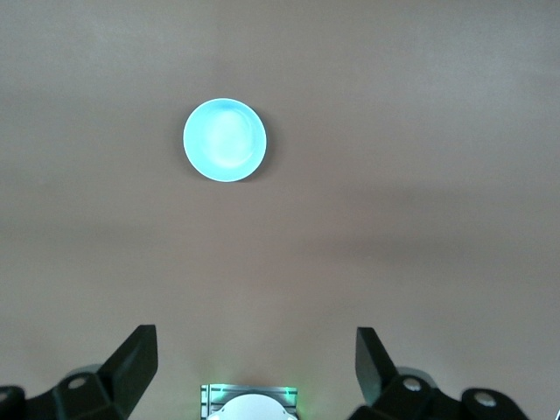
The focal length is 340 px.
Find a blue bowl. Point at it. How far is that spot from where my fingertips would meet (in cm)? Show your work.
Where the fingertips would meet: pixel (259, 334), depth: about 16.4 cm
Blue bowl: pixel (224, 136), depth: about 53.0 cm
Ahead = object depth - fingertip depth = 53.0 - 16.4 = 36.6 cm
Right of the fingertips: about -8.0 cm
Down from the fingertips: about -17.8 cm
Distance = sqrt(ahead^2 + right^2 + down^2) = sqrt(36.6^2 + (-8.0)^2 + (-17.8)^2) = 41.5 cm
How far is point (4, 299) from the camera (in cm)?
60.2
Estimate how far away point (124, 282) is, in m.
0.60
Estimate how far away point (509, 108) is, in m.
0.53
